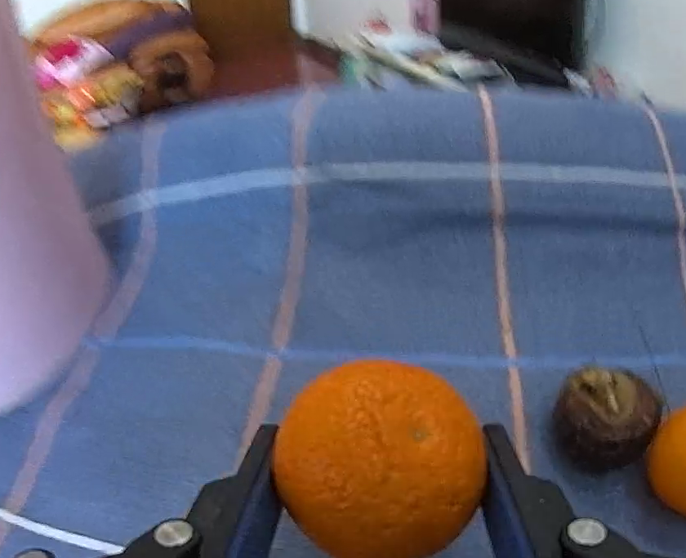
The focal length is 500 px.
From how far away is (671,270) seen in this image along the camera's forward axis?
0.193 metres

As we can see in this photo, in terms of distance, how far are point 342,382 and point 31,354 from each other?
161 millimetres

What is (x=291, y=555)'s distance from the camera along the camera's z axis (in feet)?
0.420

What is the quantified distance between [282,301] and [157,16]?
3.456m

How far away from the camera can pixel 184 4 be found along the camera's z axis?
11.131ft

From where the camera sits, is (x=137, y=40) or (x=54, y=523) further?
(x=137, y=40)

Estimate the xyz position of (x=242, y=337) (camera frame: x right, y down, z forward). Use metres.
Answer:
(-0.041, 0.024, 0.202)

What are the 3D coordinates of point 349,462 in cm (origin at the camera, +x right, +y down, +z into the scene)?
(0.1, 3.4, 8.8)

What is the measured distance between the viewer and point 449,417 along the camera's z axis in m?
0.097

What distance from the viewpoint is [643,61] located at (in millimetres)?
1152

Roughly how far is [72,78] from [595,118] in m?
3.180

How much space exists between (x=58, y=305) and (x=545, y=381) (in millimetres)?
206

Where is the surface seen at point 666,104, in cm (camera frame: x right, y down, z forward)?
(89.4, -50.9, 113.0)

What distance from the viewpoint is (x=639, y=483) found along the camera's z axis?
133 millimetres

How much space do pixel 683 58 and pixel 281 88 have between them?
2482 millimetres

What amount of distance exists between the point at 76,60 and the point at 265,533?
11.049 ft

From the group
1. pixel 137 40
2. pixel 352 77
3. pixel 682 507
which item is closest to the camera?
pixel 682 507

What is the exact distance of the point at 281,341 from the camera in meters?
0.198

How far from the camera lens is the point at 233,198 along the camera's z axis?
24.2 centimetres

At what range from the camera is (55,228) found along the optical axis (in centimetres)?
19.7

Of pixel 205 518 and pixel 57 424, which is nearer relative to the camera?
pixel 205 518

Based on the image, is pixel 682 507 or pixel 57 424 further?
pixel 57 424

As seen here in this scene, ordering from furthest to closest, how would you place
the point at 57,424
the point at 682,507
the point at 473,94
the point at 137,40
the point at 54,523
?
1. the point at 137,40
2. the point at 473,94
3. the point at 57,424
4. the point at 54,523
5. the point at 682,507
